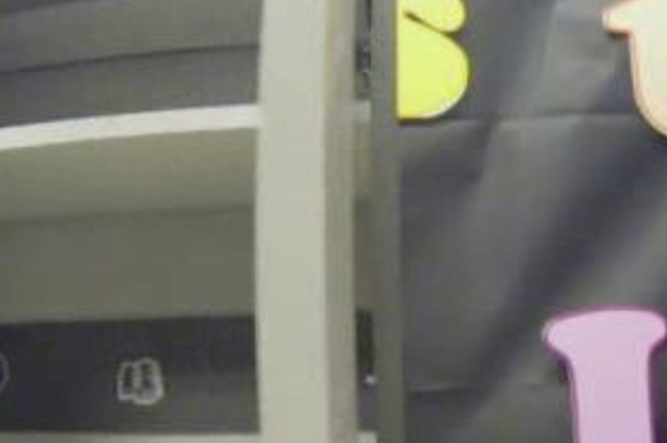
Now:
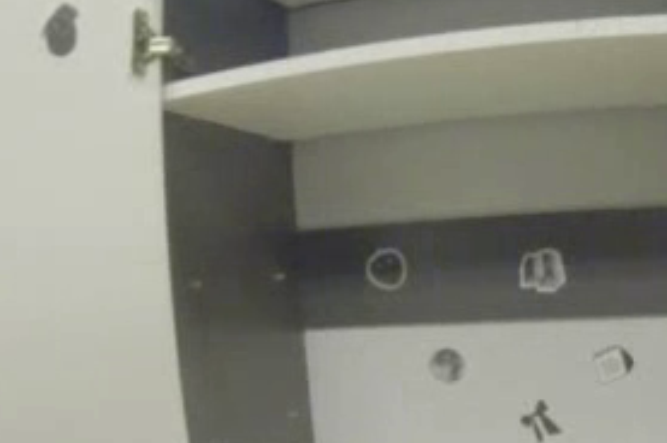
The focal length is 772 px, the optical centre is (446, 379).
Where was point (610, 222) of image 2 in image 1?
[208, 331]
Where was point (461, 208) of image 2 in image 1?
[60, 309]
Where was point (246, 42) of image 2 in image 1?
out of view
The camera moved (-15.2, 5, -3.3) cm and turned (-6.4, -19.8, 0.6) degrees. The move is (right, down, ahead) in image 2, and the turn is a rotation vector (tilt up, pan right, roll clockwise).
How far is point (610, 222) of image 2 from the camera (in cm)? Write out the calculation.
Match in image 1: (208, 331)
Lens distortion: too large to triangulate
Depth ~ 81.5 cm
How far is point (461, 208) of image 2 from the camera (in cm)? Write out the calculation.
Match in image 1: (60, 309)
Lens distortion: too large to triangulate
Depth ~ 85.3 cm
